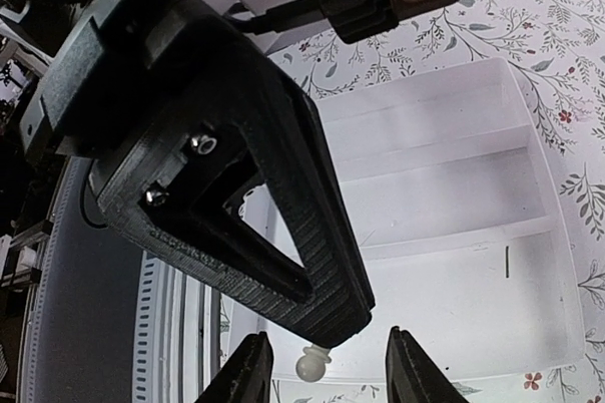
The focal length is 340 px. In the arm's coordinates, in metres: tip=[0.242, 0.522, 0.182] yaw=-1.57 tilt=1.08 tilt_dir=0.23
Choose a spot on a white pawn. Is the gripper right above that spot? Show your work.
White pawn: at (311, 365)
Spot straight below the gripper: (326, 347)
Gap right in the image ≈ 0.000 m
Gap up in the image ≈ -0.006 m
Image right, in the arm's axes = (cos(yaw), sin(yaw)) = (cos(-1.57), sin(-1.57)) = (0.001, -1.000)
Image up, in the arm's axes = (-sin(yaw), cos(yaw)) = (1.000, 0.001)
Move = gap right · image right + gap up · image up = 0.000 · (0.001, -1.000) + (-0.006) · (1.000, 0.001) = (-0.006, 0.000) m
Goal = tip + move = (0.242, 0.522) + (-0.006, 0.000) = (0.236, 0.522) m
Length of the move = √((-0.006)² + 0.000²) = 0.006 m
Lined up (within 0.02 m)? 0.006 < 0.02, so yes
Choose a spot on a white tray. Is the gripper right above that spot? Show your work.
White tray: at (444, 173)
Spot straight below the gripper: (326, 347)
Gap right in the image ≈ 0.046 m
Gap up in the image ≈ 0.149 m
Image right, in the arm's axes = (cos(yaw), sin(yaw)) = (cos(-1.57), sin(-1.57)) = (0.001, -1.000)
Image up, in the arm's axes = (-sin(yaw), cos(yaw)) = (1.000, 0.001)
Move = gap right · image right + gap up · image up = 0.046 · (0.001, -1.000) + 0.149 · (1.000, 0.001) = (0.149, -0.046) m
Goal = tip + move = (0.242, 0.522) + (0.149, -0.046) = (0.391, 0.476) m
Length of the move = √(0.149² + (-0.046)²) = 0.156 m
Lined up (within 0.02 m)? 0.156 ≥ 0.02, so no
